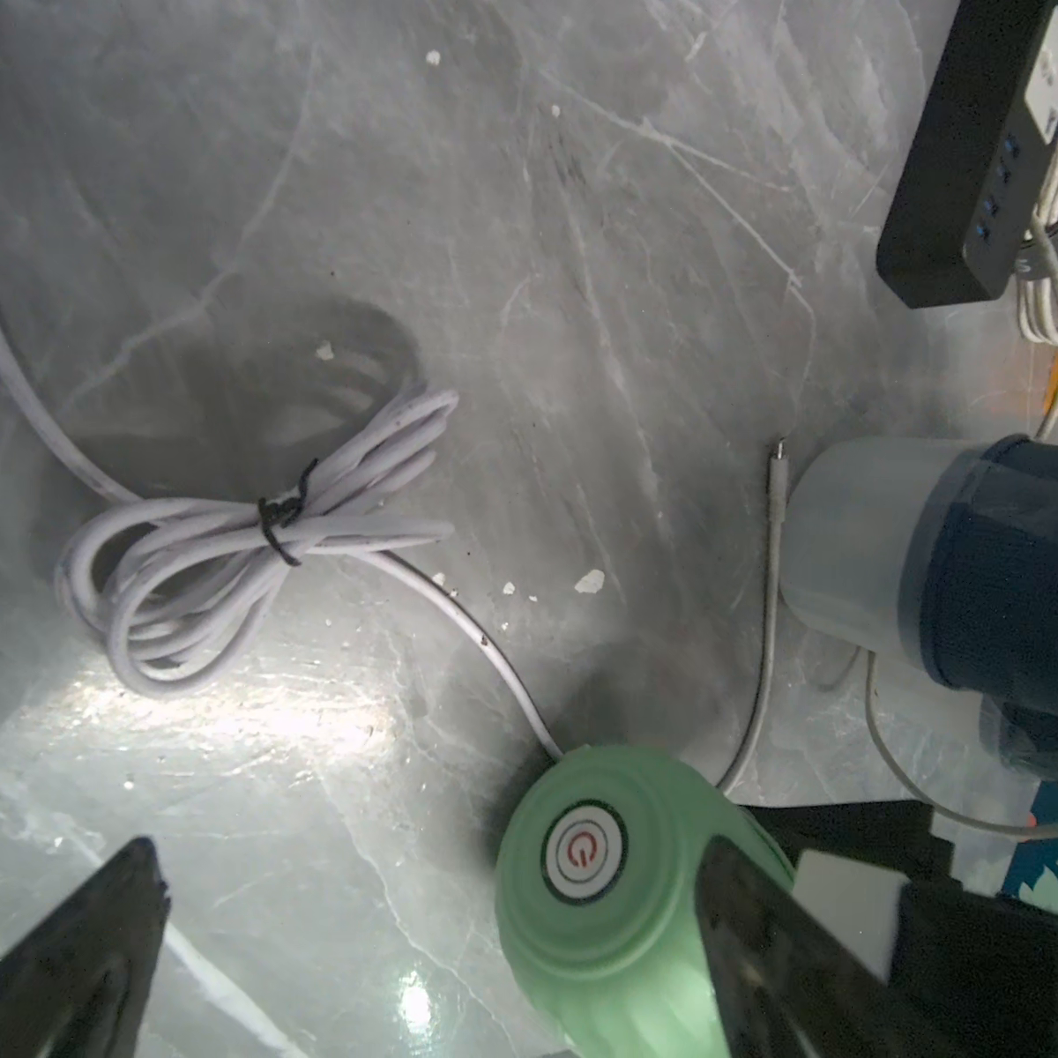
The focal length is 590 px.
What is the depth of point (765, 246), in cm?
21.9
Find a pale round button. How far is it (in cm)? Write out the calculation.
Position in the image: (581, 853)
Endpoints: (545, 853), (623, 853)
Apparent size = 623 - 545 = 78 px
Physical size ≈ 2.4 cm
Depth = focal length * physical size / apparent size = 590 * 2.4 / 78 = 18.2 cm
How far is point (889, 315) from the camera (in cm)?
26.7
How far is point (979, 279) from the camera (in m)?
0.242
